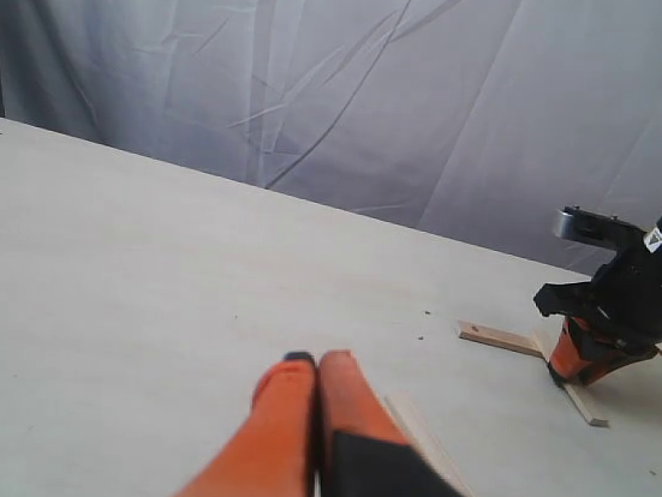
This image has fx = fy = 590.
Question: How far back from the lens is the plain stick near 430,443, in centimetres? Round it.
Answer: 42 cm

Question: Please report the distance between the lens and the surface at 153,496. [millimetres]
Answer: 312 mm

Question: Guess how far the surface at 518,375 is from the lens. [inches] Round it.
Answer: 21 in

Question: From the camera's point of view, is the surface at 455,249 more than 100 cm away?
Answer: nope

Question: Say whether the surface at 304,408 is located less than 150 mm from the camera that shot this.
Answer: yep

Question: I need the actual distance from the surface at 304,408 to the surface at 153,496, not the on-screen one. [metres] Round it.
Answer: 0.26 m

